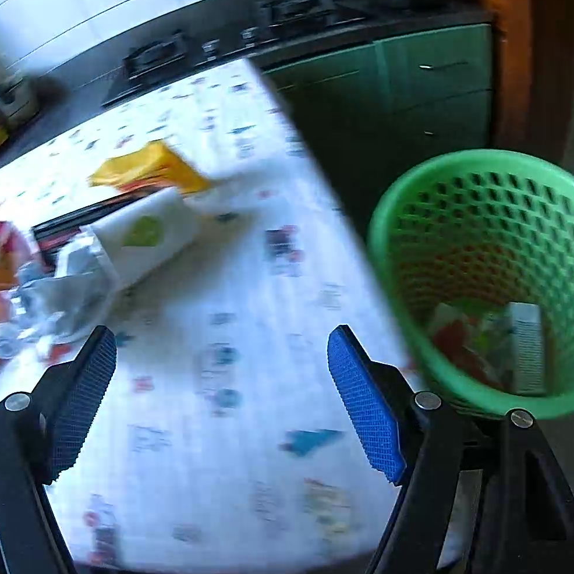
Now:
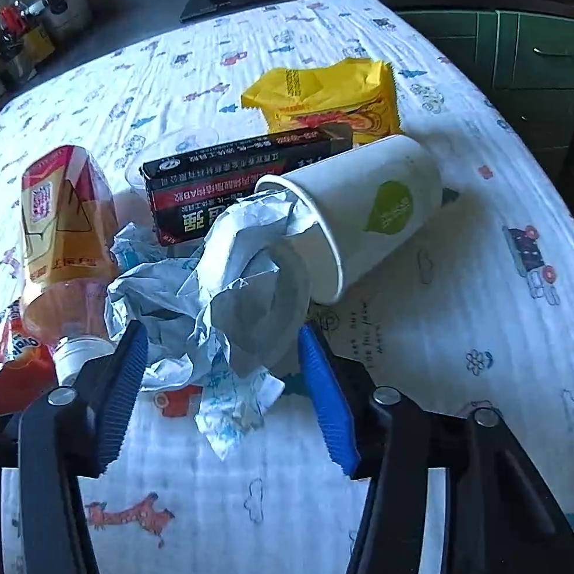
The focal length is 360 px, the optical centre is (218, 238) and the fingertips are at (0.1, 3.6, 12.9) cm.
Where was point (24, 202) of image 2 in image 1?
out of view
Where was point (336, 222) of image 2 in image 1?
[108, 245]
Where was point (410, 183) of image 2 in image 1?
[161, 215]
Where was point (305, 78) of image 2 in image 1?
[124, 161]
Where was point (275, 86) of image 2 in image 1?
[107, 170]
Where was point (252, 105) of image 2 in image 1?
[96, 183]
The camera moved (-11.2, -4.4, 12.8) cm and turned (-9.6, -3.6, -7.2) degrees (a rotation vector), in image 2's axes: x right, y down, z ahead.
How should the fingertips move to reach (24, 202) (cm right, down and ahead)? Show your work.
Same point in image 1: out of view, so can't triangulate
Depth ~ 21.8 cm
Right of the camera ~ -13.2 cm
Down from the camera ~ -2.4 cm
From the fingertips = (right, down, depth) - fingertips = (-13.2, -2.4, 21.8) - (0.1, 3.6, 12.9) = (-13.3, -6.0, 8.9) cm
Between the fingers? no
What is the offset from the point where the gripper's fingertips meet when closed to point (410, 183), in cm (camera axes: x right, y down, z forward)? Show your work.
Same point in image 1: (161, 215)
Lens distortion: too large to triangulate
Depth ~ 15.1 cm
Right of the camera ~ 9.1 cm
Down from the camera ~ -2.6 cm
From the fingertips = (right, down, depth) - fingertips = (9.1, -2.6, 15.1) - (0.1, 3.6, 12.9) = (9.0, -6.2, 2.2) cm
Between the fingers? no
